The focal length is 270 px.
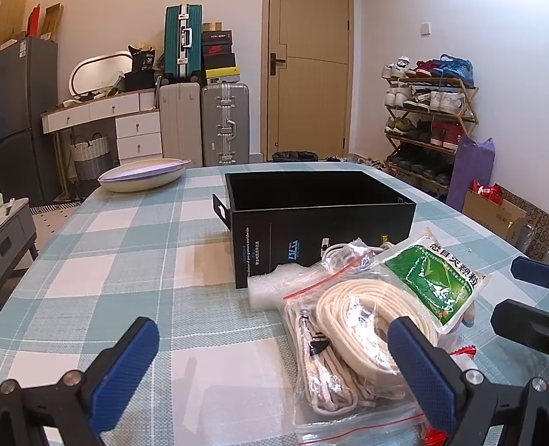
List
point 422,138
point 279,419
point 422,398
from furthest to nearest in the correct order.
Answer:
point 422,138, point 279,419, point 422,398

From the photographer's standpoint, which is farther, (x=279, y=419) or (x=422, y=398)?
(x=279, y=419)

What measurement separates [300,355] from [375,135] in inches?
100.13

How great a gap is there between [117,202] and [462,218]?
0.617 m

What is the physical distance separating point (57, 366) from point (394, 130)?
2004 millimetres

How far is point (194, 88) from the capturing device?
1.717 m

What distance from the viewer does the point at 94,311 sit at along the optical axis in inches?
7.60

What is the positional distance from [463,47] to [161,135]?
218.0 centimetres

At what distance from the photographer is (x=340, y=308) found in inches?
6.02

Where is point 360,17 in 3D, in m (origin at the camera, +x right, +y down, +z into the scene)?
(0.866, -2.113, 2.101)

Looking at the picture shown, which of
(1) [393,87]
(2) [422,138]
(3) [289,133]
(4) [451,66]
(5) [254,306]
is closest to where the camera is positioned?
(5) [254,306]

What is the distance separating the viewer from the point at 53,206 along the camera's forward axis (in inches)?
64.94

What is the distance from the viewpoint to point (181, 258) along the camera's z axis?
0.912 feet

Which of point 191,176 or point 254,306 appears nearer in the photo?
point 254,306

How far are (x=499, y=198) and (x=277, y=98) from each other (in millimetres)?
2018

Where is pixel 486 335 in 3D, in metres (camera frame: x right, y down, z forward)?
(0.188, 0.095, 0.171)

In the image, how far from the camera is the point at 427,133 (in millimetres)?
1473

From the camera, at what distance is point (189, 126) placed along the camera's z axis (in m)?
1.826

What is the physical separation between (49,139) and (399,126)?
267.6cm

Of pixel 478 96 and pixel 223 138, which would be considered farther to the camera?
pixel 223 138

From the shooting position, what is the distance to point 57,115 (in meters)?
1.452

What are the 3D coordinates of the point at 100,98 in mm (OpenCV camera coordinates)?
(-1254, -923, 1539)

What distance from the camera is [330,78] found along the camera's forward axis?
239.6cm
